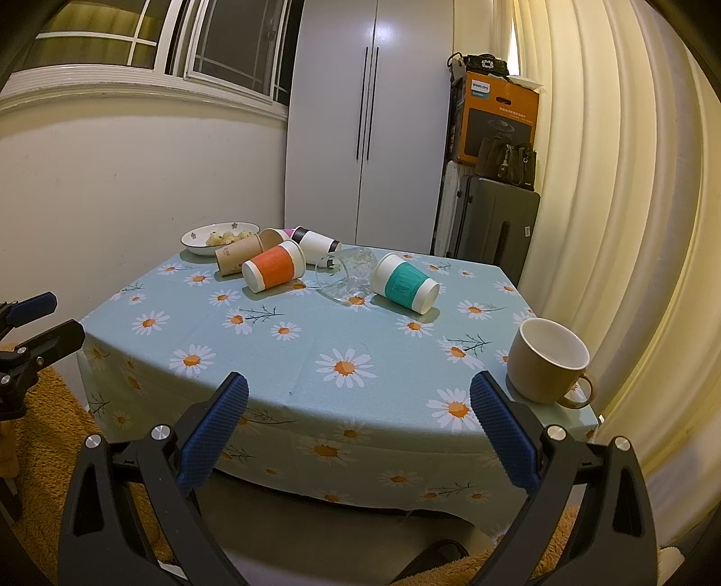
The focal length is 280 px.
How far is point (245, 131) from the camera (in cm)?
111.8
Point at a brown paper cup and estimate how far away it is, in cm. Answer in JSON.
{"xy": [231, 257], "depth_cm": 46.3}
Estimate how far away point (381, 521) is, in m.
0.474
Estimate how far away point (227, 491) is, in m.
0.488
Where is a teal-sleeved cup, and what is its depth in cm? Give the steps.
Position in the image: (396, 279)
Opposite edges: (375, 268), (434, 301)
Size in the image = √((434 − 375)² + (301 − 268)²) = 68 px
True size ≈ 10.3 cm
Depth = focal length × true size / size in the image = 280 × 10.3 / 68 = 42.4 cm
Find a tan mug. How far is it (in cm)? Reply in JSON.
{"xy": [546, 375], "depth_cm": 22.9}
